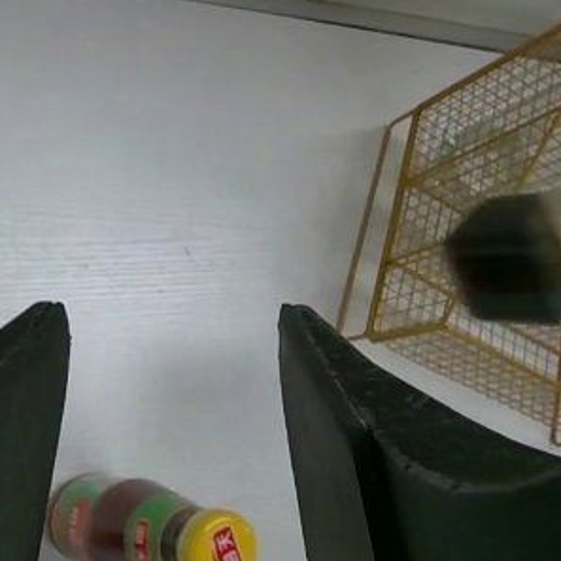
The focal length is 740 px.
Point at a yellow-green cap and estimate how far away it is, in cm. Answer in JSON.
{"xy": [220, 539], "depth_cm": 30.4}
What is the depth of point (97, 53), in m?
0.550
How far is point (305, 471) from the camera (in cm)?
11.3
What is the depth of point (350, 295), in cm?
59.9
